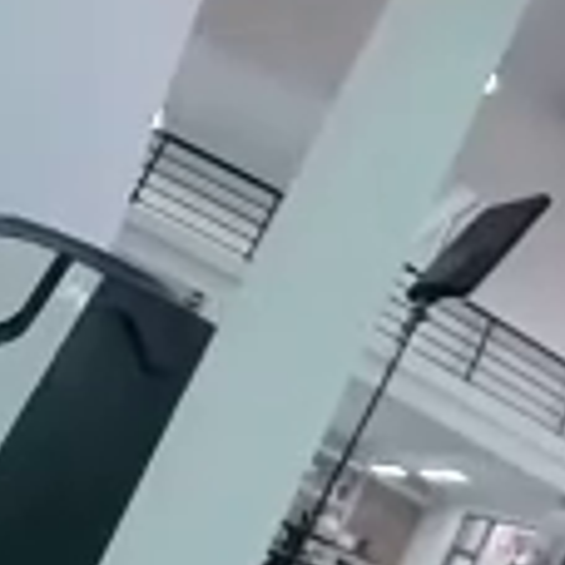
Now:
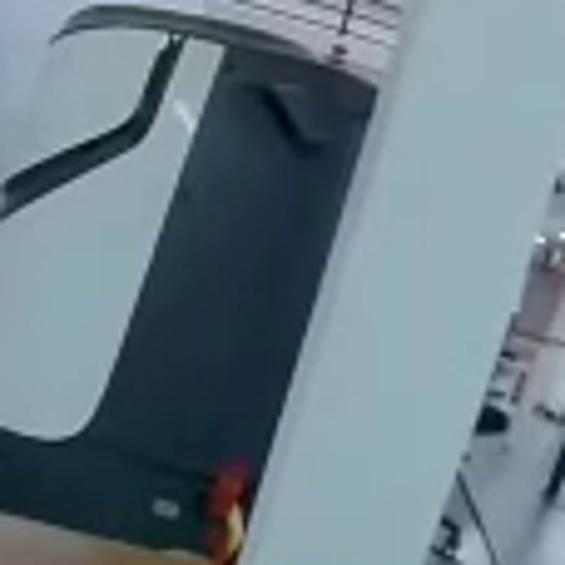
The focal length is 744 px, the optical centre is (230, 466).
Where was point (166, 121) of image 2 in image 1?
[41, 325]
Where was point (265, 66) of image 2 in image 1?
[131, 297]
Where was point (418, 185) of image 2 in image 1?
[214, 423]
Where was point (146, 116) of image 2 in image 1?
[26, 318]
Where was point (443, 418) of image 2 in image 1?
out of view
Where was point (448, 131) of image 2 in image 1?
[245, 384]
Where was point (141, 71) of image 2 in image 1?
[29, 280]
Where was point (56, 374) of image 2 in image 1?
out of view
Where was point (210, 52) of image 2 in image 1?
[91, 275]
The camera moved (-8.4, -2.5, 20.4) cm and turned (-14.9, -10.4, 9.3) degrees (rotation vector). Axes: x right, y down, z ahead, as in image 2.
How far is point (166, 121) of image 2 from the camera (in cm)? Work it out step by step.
Same point in image 1: (41, 325)
Lens distortion: too large to triangulate
Depth ≈ 124.2 cm
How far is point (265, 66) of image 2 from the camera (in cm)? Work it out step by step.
Same point in image 1: (131, 297)
Lens distortion: too large to triangulate
Depth ≈ 120.1 cm
